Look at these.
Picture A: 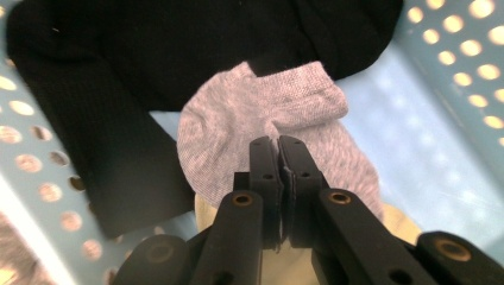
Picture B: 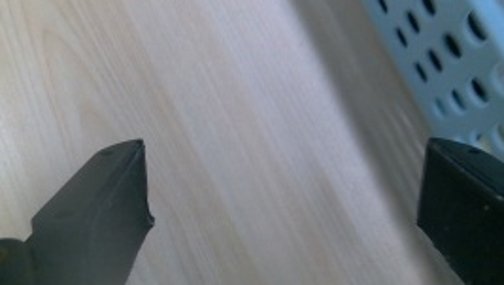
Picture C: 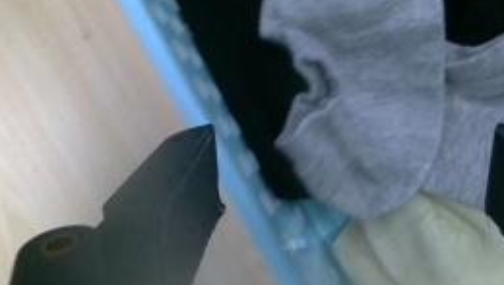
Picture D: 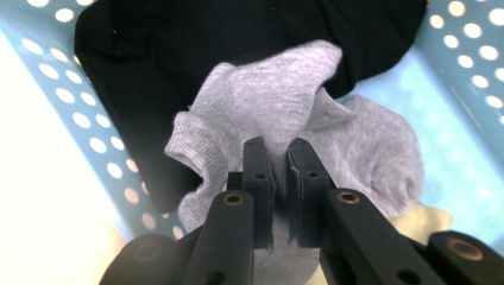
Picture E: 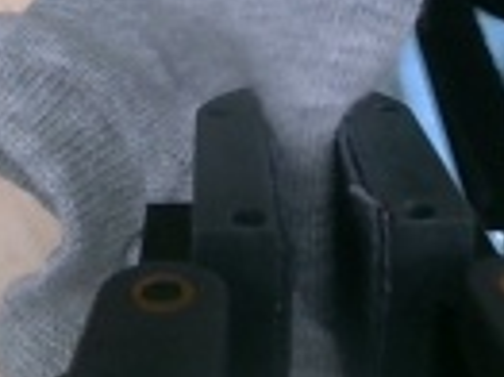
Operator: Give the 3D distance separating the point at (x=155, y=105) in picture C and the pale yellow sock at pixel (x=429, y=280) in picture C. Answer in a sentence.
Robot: The pale yellow sock at pixel (x=429, y=280) in picture C lies at a distance from the point at (x=155, y=105) in picture C of about 15.6 cm.
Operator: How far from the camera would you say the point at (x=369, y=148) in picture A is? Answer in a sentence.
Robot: Looking through the camera, the point at (x=369, y=148) in picture A is about 16.7 cm away.
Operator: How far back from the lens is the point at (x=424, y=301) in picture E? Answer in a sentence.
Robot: The distance between the lens and the point at (x=424, y=301) in picture E is 8.0 cm.
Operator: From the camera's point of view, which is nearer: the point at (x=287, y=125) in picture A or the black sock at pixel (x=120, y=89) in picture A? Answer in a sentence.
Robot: The point at (x=287, y=125) in picture A and the black sock at pixel (x=120, y=89) in picture A differ in depth, and the closer of them is the point at (x=287, y=125) in picture A.
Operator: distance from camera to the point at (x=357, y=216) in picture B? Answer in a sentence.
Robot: The image puts the point at (x=357, y=216) in picture B at a depth of 16.9 cm.
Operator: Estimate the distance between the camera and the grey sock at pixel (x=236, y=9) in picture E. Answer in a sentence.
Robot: The image puts the grey sock at pixel (x=236, y=9) in picture E at a depth of 13.0 cm.
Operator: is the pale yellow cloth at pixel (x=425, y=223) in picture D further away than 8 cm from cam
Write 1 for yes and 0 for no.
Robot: 1
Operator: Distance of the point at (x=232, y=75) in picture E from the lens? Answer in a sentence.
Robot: The camera is separated from the point at (x=232, y=75) in picture E by 13.1 cm.
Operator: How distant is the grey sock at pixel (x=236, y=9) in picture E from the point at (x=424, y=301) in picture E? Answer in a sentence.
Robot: The 3D distance between the point at (x=424, y=301) in picture E and the grey sock at pixel (x=236, y=9) in picture E comes to 6.6 cm.
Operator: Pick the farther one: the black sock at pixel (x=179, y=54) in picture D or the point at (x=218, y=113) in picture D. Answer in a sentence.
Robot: Comparing the black sock at pixel (x=179, y=54) in picture D with the point at (x=218, y=113) in picture D, the object at greater depth is the black sock at pixel (x=179, y=54) in picture D.
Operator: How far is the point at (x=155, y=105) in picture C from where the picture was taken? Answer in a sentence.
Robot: In camera coordinates, the point at (x=155, y=105) in picture C has a depth of 22.2 cm.
